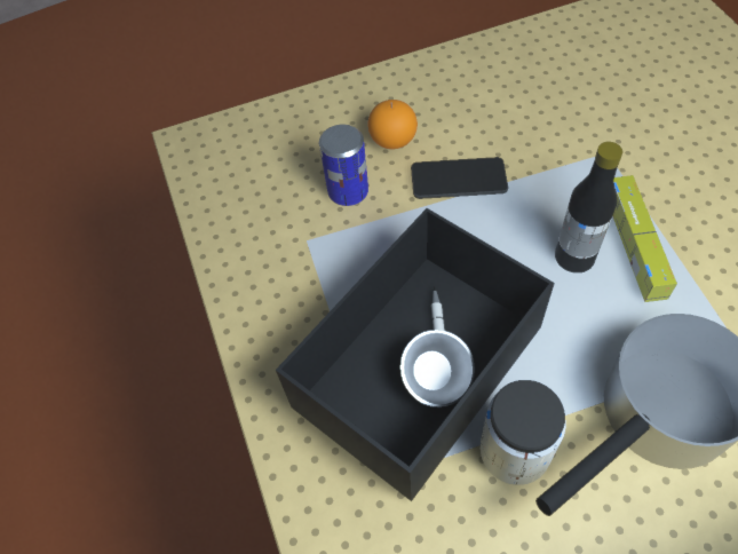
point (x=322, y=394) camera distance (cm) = 93.4
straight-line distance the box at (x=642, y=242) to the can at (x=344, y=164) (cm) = 44.2
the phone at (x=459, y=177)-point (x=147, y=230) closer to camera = phone at (x=459, y=177)
